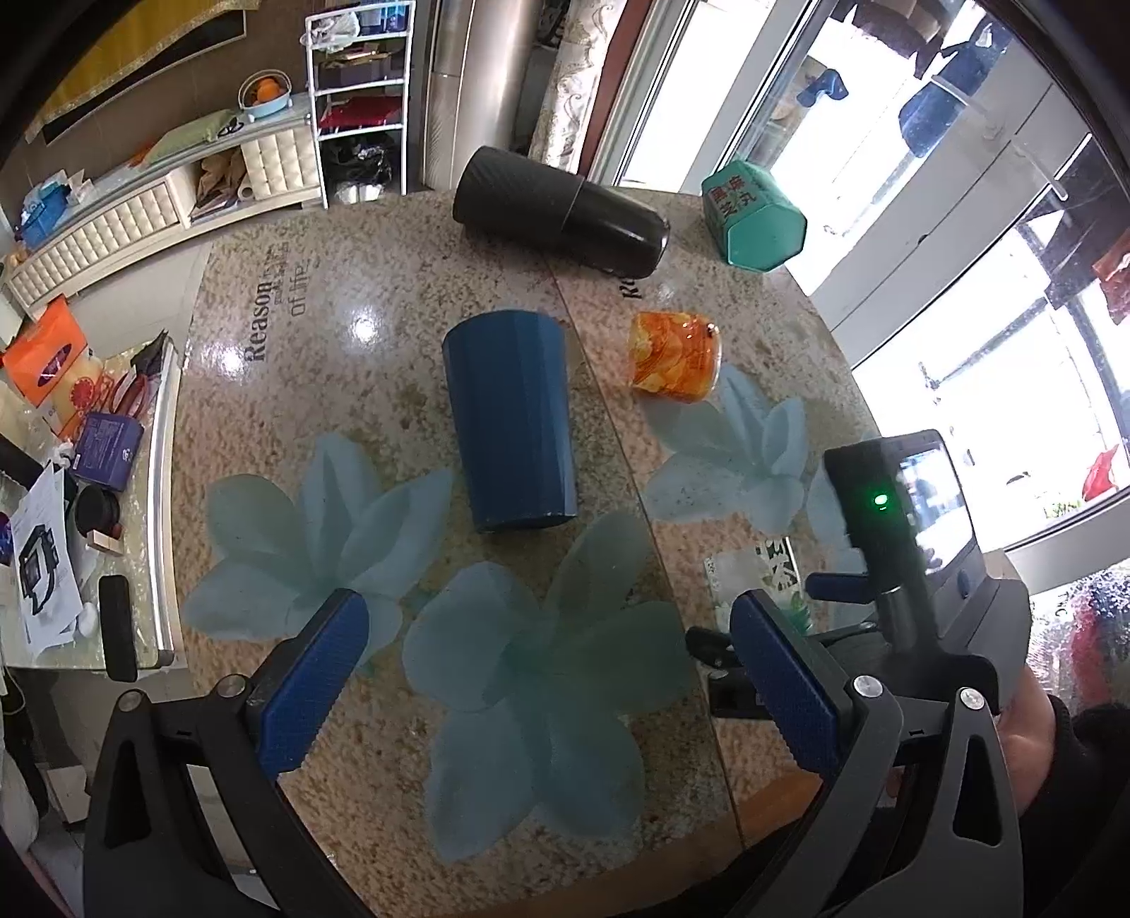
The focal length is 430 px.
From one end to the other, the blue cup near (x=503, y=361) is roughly 120 millimetres.
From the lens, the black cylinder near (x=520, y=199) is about 297 millimetres away.
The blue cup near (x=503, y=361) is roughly 63 millimetres across.
